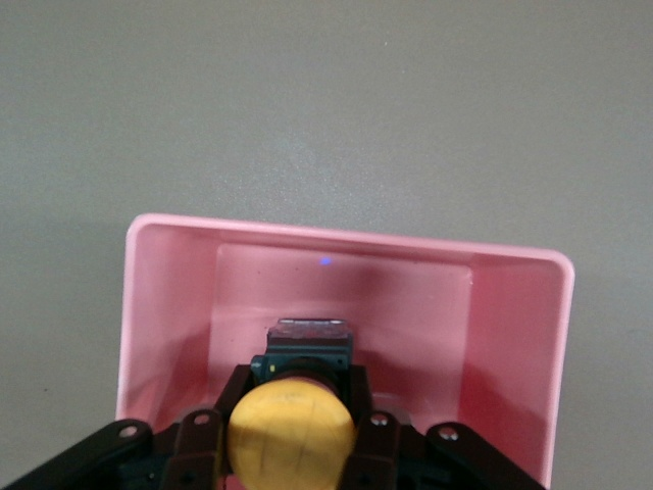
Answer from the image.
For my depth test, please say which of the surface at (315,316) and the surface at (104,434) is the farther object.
The surface at (315,316).
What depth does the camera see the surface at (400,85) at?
Approximately 7.8 in.
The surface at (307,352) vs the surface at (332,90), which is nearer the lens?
The surface at (307,352).
